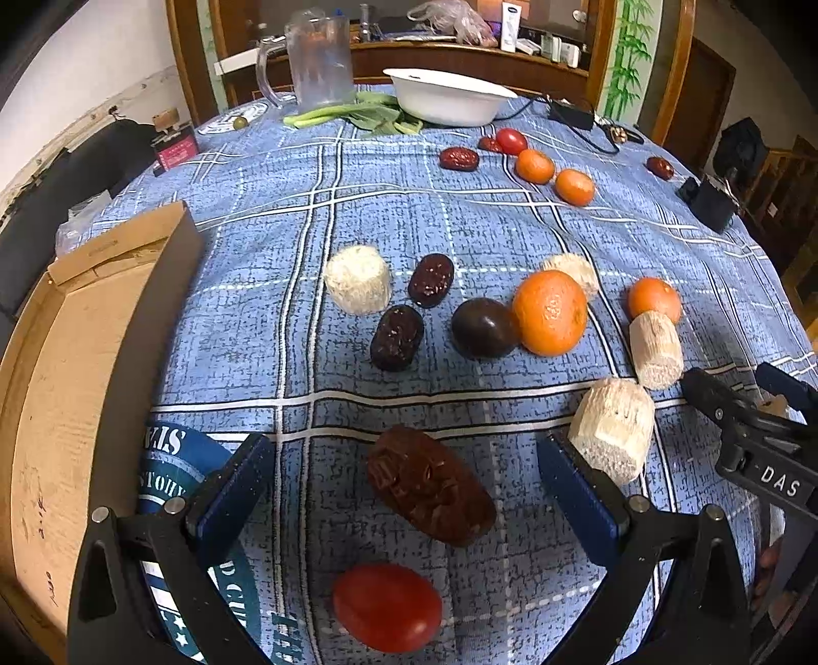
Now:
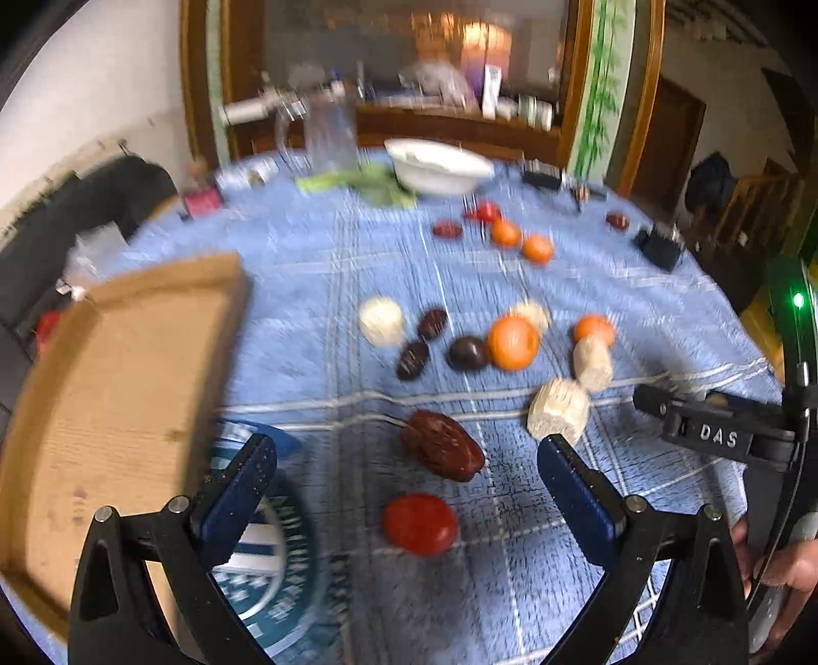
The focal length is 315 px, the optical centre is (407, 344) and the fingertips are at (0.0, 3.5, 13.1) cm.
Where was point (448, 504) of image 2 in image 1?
[435, 570]
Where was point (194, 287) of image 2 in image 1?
[145, 249]
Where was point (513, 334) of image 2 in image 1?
[551, 299]
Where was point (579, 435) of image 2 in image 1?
[639, 471]
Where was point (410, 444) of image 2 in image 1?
[376, 483]
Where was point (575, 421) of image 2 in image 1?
[639, 453]
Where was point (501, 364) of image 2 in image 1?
[532, 346]
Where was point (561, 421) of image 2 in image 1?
[619, 454]
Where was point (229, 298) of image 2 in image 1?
[165, 258]
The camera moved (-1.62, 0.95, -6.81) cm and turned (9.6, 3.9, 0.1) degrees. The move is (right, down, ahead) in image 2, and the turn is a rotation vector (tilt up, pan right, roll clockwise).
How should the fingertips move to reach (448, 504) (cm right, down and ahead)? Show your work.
Match in image 1: (435, 570)
Lens distortion: too large to triangulate
Depth ≈ 14.2 cm
Right of the camera ≈ 2.1 cm
Down from the camera ≈ 8.0 cm
Offset = (right, down, depth) − fingertips = (2.1, 8.0, 14.2) − (0.0, 3.5, 13.1) = (2.1, 4.5, 1.1) cm
Is that point where the fingertips would close? no
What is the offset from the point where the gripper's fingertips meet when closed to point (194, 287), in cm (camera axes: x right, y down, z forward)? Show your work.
Match in image 1: (145, 249)
Lens distortion: too large to triangulate
Depth ≈ 23.7 cm
Right of the camera ≈ -19.6 cm
Down from the camera ≈ -5.3 cm
Offset = (right, down, depth) − fingertips = (-19.6, -5.3, 23.7) − (0.0, 3.5, 13.1) = (-19.6, -8.8, 10.6) cm
Is that point where the fingertips would close? no
